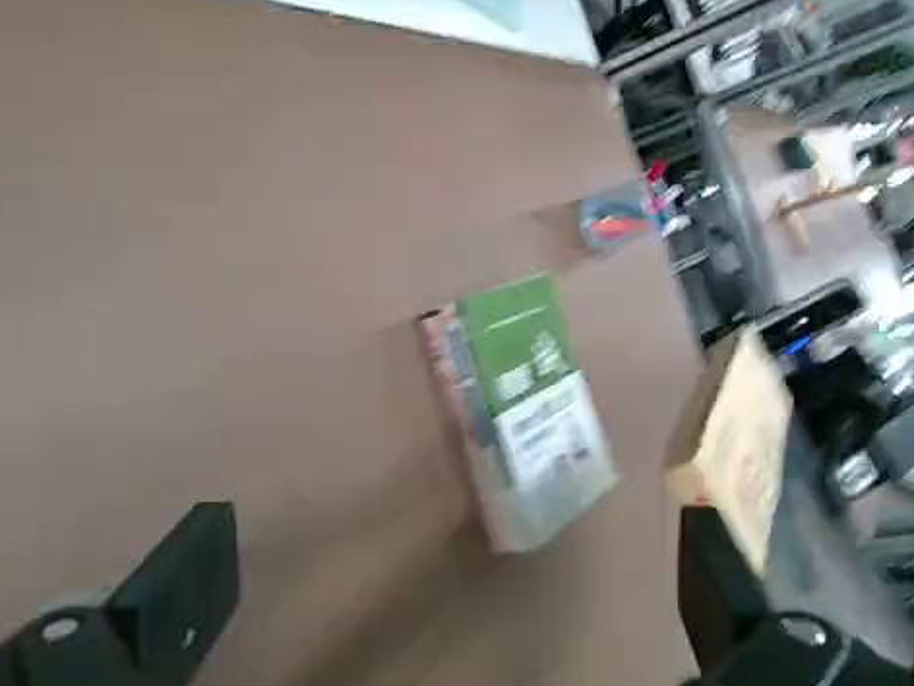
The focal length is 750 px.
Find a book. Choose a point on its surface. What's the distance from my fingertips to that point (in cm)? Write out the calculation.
Where the fingertips would meet: at (463, 516), depth ≈ 15.6 cm
Book: at (510, 376), depth ≈ 72.1 cm
Forward = object depth - fingertip depth = 72.1 - 15.6 = 56.5 cm
Right of the fingertips ≈ 1.5 cm
Down from the fingertips ≈ 4.9 cm
Total distance = √(forward² + right² + down²) = √(56.5² + 1.5² + 4.9²) = 56.7 cm
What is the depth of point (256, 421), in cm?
52.6
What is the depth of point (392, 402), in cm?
64.3
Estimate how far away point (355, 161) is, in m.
0.692
